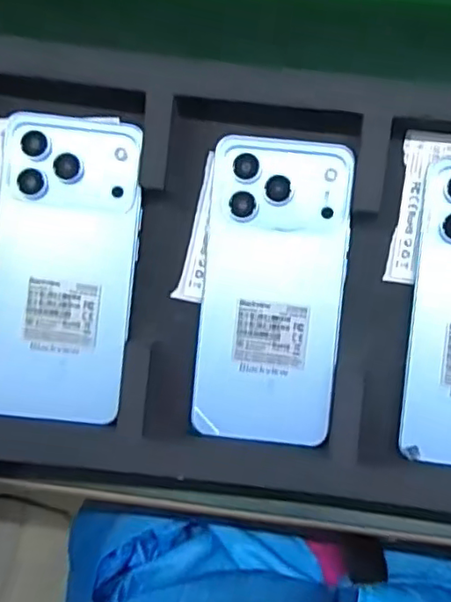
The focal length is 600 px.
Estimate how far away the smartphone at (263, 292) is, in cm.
32.6
